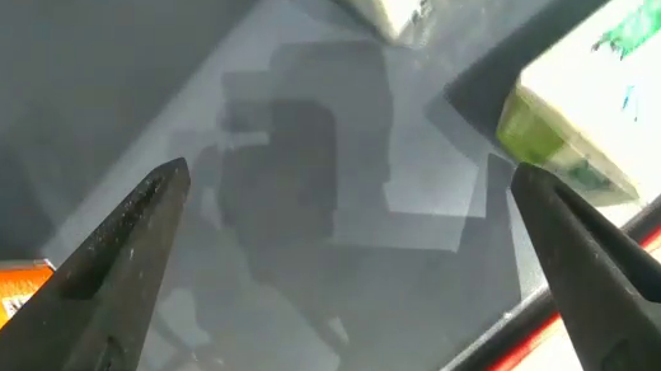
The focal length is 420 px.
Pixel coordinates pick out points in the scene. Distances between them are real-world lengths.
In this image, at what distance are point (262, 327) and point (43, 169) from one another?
131 mm

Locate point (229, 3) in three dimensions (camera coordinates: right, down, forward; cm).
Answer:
(-4.4, -7.9, 18.1)

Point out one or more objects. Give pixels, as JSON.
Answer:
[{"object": "green boxes", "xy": [599, 92]}]

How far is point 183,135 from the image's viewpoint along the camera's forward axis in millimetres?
179

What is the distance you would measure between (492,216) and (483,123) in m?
0.033

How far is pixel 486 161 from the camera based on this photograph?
0.149 metres

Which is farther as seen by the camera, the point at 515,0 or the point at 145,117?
the point at 145,117

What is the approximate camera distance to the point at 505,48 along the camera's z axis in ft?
0.502

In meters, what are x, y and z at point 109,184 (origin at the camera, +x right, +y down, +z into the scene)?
(-0.100, 0.000, 0.185)

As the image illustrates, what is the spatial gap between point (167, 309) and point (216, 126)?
80 mm

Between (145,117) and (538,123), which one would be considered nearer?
(538,123)

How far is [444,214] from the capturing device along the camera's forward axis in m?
0.151

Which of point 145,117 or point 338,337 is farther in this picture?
point 145,117

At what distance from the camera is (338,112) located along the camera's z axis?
16.4cm

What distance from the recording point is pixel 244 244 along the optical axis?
0.547ft

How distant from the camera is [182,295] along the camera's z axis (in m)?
0.170

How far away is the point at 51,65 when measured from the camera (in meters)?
0.200

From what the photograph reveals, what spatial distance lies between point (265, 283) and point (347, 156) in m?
0.060
